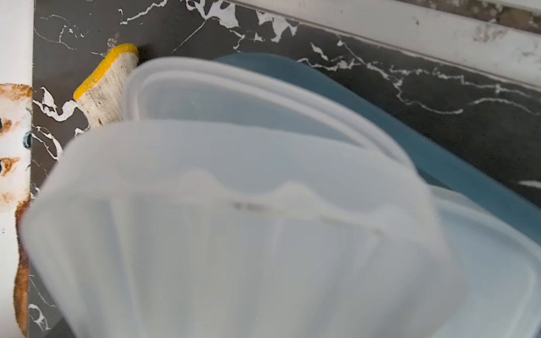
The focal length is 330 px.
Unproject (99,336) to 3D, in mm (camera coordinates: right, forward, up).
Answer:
(-35, 67, -31)

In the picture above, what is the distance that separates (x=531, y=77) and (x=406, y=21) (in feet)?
0.188

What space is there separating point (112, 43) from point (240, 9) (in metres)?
0.112

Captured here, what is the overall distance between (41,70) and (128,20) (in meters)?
0.119

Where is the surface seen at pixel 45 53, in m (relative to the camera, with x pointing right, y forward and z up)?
(-0.201, 0.263, 0.095)

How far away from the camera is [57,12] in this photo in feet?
0.800

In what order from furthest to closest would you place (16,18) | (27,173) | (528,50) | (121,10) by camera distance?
(27,173)
(16,18)
(121,10)
(528,50)

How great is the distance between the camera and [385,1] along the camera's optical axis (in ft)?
0.568

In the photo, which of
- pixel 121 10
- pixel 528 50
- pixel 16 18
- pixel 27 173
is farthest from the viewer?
pixel 27 173

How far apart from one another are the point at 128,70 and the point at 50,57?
10.6 cm

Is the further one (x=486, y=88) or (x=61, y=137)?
(x=61, y=137)

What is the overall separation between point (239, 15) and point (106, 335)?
0.171 meters

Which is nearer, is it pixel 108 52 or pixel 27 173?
pixel 108 52

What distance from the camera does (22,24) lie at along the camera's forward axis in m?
0.276

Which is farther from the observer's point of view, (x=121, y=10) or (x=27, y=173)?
(x=27, y=173)

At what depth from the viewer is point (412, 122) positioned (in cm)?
17.7

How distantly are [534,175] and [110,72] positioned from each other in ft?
0.814

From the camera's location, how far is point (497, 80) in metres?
0.158

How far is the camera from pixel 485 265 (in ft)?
0.529

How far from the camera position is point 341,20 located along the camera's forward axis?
0.585 ft

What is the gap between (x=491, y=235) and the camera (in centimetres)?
15.5

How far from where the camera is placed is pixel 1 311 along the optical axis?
15.99 inches

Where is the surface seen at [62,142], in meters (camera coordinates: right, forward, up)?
(-0.194, 0.286, 0.022)
